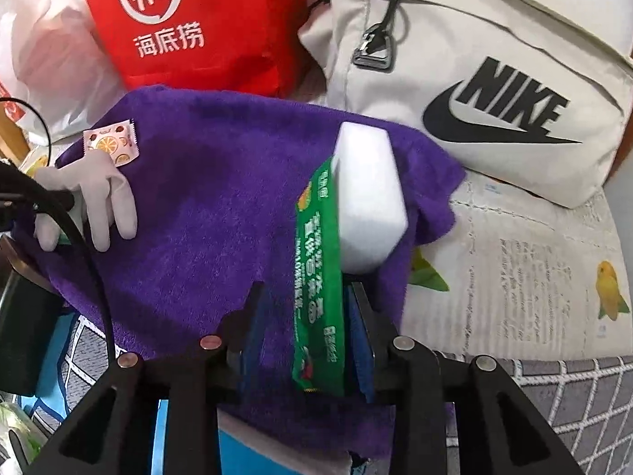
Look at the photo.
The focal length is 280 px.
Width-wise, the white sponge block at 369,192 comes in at 34 mm.
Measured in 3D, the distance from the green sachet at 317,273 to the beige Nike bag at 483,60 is 180 mm.
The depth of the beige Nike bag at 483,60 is 143 mm.
